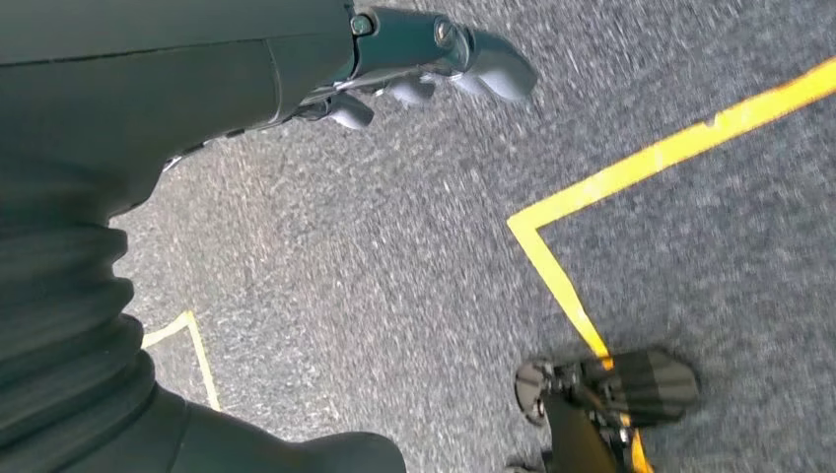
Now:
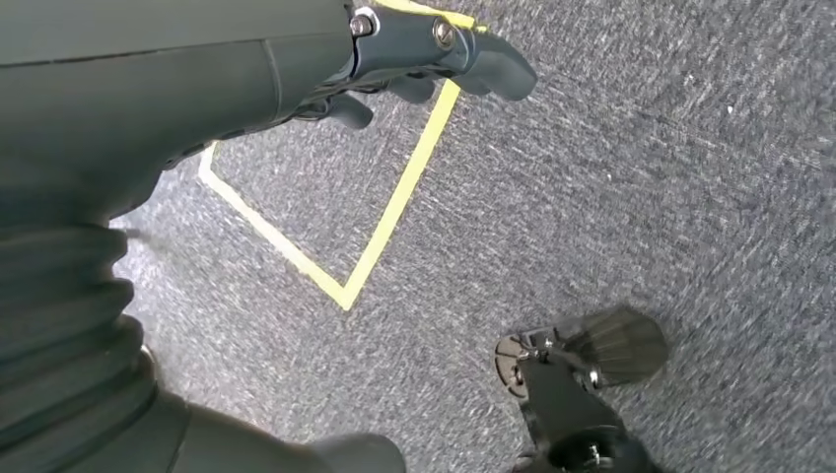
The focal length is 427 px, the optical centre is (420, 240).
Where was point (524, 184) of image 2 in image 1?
hidden
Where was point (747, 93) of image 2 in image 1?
hidden
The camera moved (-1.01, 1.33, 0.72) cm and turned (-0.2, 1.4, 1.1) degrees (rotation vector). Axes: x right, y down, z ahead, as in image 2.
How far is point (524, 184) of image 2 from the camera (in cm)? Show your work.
In image 1: hidden, so can't triangulate
Depth by eye ~ 54.3 cm
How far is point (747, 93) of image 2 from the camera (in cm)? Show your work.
In image 1: hidden, so can't triangulate
Depth by eye ~ 42.2 cm
